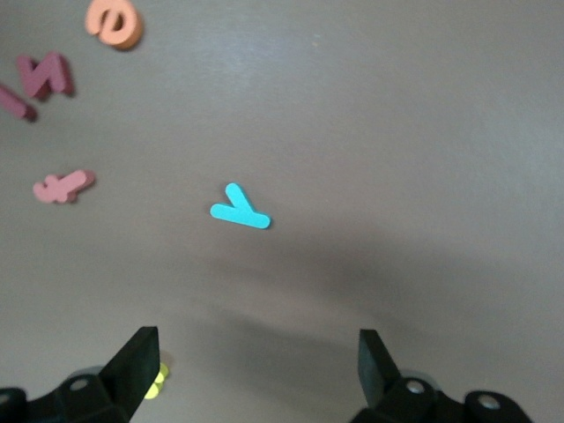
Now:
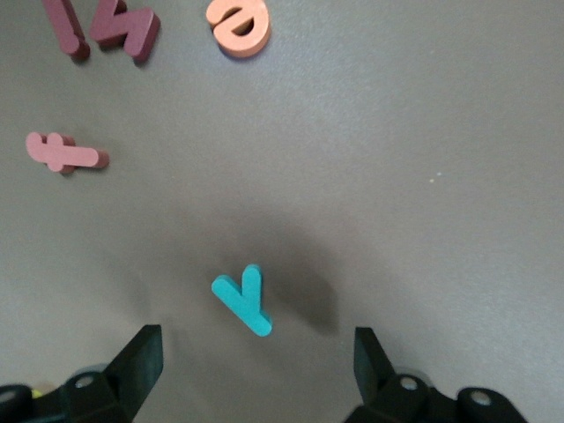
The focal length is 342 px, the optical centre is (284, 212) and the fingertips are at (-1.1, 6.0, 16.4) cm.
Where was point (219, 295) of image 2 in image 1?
[219, 218]
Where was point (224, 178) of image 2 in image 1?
[175, 136]
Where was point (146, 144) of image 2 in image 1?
[110, 147]
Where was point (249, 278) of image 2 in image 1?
[233, 192]
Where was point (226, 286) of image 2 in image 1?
[220, 207]
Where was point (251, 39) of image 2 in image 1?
[129, 26]
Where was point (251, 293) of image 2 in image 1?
[240, 201]
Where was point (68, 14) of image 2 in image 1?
[4, 90]
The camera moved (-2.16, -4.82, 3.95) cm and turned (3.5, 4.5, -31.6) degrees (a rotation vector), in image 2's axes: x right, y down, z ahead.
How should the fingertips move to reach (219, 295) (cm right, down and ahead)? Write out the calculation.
Same point in image 1: (219, 218)
Lens distortion: small
With the camera's turn undone = (219, 218) rotated by (-3.5, -4.5, 31.6) degrees = (193, 195)
Parallax in y = 195 - 295 = -100 px
Pixels from centre = 195 - 212 = -17 px
Depth = (focal length × move down - pixels from centre × move ahead) / parallax = (342 × (-4.82) - (-17) × 3.95) / (-100) = (-1648.44 - (-67.15)) / (-100) = -1581.29 / (-100) = 15.8 cm
Right of the camera = (x - centre x) × depth / focal length = (219 - 284) × 15.8 / 342 = -3.0 cm
Down from the camera = (y - centre y) × depth / focal length = (295 - 212) × 15.8 / 342 = 3.8 cm
From the fingertips = (right, down, depth) - fingertips = (-3.0, 3.8, 15.8) - (-1.1, 6.0, 16.4) = (-1.9, -2.2, -0.6) cm
Between the fingers? no
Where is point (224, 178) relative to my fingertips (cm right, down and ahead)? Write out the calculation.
Same point in image 1: (175, 136)
Lens distortion: small
With the camera's turn undone = (175, 136) rotated by (-3.5, -4.5, 31.6) degrees = (199, 102)
Parallax in y = 102 - 178 = -76 px
Pixels from centre = 102 - 212 = -110 px
Depth = (focal length × move down - pixels from centre × move ahead) / parallax = (342 × (-4.82) - (-110) × 3.95) / (-76) = (-1648.44 - (-434.5)) / (-76) = -1213.94 / (-76) = 16.0 cm
Right of the camera = (x - centre x) × depth / focal length = (224 - 284) × 16.0 / 342 = -2.8 cm
Down from the camera = (y - centre y) × depth / focal length = (178 - 212) × 16.0 / 342 = -1.6 cm
From the fingertips = (right, down, depth) - fingertips = (-2.8, -1.6, 16.0) - (-1.1, 6.0, 16.4) = (-1.7, -7.6, -0.4) cm
Between the fingers? no
